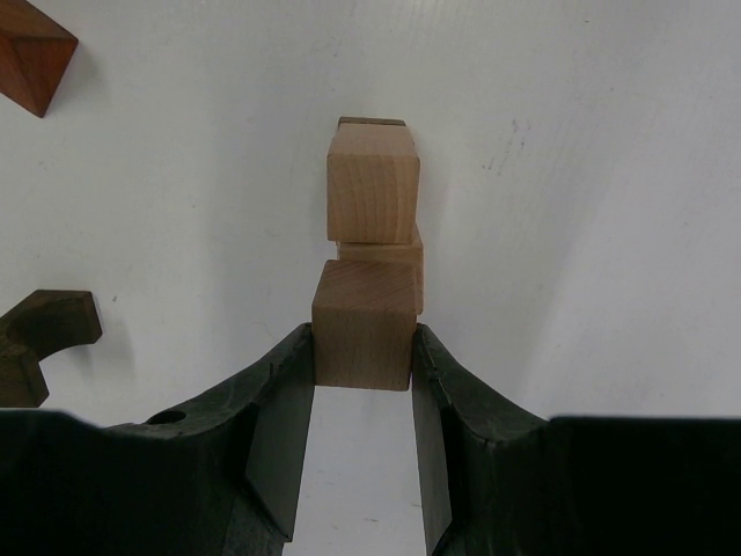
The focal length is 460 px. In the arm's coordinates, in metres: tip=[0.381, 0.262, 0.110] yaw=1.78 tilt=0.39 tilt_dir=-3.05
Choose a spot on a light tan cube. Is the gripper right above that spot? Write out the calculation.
Light tan cube: at (410, 254)
Going straight down, the gripper lands at: (363, 332)
Error right in the image ≈ 0.017 m
Error up in the image ≈ 0.018 m
Image right, in the arm's axes = (cos(yaw), sin(yaw)) = (cos(1.78), sin(1.78)) = (-0.208, 0.978)
Image up, in the arm's axes = (-sin(yaw), cos(yaw)) = (-0.978, -0.208)
Move = error right × image right + error up × image up = 0.017 × (-0.208, 0.978) + 0.018 × (-0.978, -0.208) = (-0.021, 0.013) m
Target = tip + move = (0.381, 0.262) + (-0.021, 0.013) = (0.360, 0.275) m
Length of the move = √((-0.021)² + 0.013²) = 0.025 m
Lined up (within 0.02 m)? 0.025 ≥ 0.02, so no
